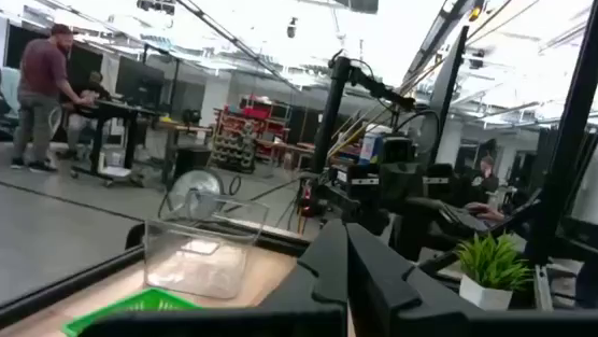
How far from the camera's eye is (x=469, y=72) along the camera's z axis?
4.121m

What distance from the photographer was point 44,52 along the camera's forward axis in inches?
147.04

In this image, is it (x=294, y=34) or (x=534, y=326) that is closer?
(x=534, y=326)

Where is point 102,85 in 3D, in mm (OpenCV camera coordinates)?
(-2295, -969, 4199)

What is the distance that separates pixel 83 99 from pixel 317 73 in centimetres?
280.1

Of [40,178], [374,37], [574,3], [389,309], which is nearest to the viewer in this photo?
[389,309]

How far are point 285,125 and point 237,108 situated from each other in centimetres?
77.7

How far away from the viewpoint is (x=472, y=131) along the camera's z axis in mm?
4159

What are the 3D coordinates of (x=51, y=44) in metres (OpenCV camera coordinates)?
(-2.560, -1.278, 3.736)

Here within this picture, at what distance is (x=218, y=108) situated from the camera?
4826 mm

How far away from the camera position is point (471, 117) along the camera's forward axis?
417.7 cm

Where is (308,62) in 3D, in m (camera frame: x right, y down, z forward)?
(0.128, -1.412, 4.706)

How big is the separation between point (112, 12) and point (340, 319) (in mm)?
5750

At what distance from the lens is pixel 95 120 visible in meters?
4.191

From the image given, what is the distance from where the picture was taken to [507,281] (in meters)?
0.617

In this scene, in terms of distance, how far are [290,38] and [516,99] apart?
9.538 feet

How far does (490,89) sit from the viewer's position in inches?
159.34

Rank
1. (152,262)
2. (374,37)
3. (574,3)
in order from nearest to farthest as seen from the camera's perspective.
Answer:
(152,262) → (574,3) → (374,37)

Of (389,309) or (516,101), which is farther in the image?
(516,101)

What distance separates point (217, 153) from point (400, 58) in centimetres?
272.2

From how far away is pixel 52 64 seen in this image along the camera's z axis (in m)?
3.771
